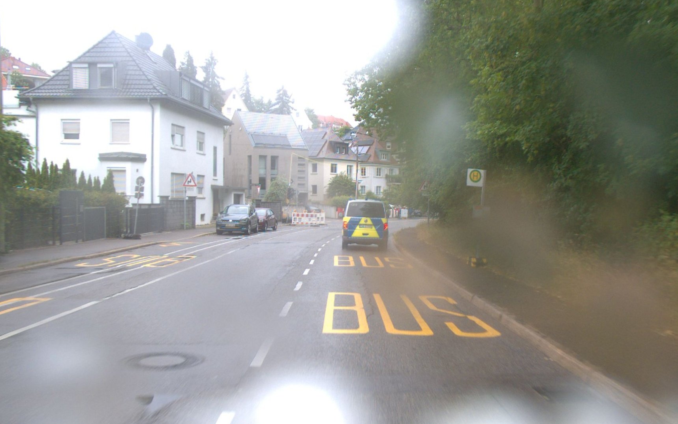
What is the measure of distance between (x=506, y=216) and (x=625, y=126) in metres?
10.3

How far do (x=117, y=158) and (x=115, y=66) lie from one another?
5.38 m

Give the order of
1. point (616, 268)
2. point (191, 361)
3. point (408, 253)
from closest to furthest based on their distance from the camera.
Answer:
point (191, 361)
point (616, 268)
point (408, 253)

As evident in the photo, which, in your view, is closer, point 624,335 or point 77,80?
point 624,335

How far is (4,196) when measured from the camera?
17678 mm

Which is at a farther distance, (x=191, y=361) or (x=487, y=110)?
(x=487, y=110)

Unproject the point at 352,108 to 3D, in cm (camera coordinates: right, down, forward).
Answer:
(95, -695, 4519)

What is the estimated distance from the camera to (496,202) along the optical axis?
67.9ft

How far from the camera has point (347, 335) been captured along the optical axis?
7927 mm

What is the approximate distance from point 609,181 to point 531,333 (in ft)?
21.3

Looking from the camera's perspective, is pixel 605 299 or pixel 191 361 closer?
pixel 191 361

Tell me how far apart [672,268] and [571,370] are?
3264mm

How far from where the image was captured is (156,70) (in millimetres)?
42806

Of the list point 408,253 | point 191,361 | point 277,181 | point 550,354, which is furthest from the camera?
point 277,181

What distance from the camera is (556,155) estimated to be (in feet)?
54.4

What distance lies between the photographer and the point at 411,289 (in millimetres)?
12840

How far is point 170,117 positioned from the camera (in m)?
39.8

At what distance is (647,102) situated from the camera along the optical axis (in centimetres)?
957

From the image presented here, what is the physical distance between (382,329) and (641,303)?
355 cm

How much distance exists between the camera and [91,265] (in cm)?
1737

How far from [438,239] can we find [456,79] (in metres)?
6.38

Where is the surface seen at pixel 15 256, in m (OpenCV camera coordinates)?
(-8.95, 1.18, 17.93)

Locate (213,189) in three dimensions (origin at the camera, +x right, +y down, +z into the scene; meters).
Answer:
(-9.39, -1.63, 48.09)
